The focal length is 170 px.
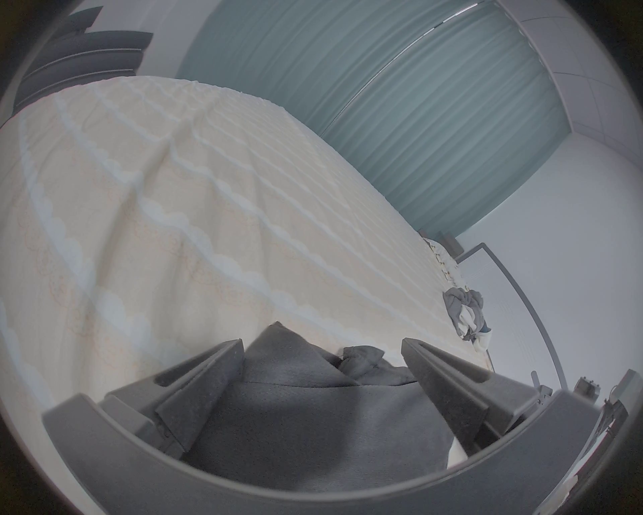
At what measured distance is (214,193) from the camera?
155 millimetres

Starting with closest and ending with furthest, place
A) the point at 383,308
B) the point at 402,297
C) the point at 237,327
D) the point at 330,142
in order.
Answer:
the point at 237,327 < the point at 383,308 < the point at 402,297 < the point at 330,142

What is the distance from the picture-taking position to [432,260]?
1.009 metres

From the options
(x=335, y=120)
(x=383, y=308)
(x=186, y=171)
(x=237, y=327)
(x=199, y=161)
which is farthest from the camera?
(x=335, y=120)

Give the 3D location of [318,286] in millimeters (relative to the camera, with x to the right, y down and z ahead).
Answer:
(-3, 32, 186)

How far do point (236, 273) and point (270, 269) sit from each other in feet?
0.109

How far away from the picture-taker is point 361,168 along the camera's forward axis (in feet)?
4.524

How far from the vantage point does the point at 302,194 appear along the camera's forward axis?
0.291 m

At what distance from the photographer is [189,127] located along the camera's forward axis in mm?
178

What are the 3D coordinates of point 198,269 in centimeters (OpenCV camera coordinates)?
(-8.7, 0.8, 10.8)

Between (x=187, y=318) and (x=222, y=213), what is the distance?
0.102m

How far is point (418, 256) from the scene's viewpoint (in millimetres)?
722

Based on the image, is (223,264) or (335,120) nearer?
(223,264)

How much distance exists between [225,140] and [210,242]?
214 mm

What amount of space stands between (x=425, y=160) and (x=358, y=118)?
2.183 feet

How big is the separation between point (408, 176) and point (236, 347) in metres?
1.694

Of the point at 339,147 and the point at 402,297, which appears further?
the point at 339,147

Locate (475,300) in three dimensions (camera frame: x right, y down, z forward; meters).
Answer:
(0.654, 0.182, 0.571)

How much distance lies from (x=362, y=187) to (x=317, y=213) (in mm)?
574

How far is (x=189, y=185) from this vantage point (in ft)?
0.448

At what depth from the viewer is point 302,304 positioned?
0.158 meters

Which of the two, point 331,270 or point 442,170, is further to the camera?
point 442,170

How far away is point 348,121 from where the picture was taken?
1153 mm
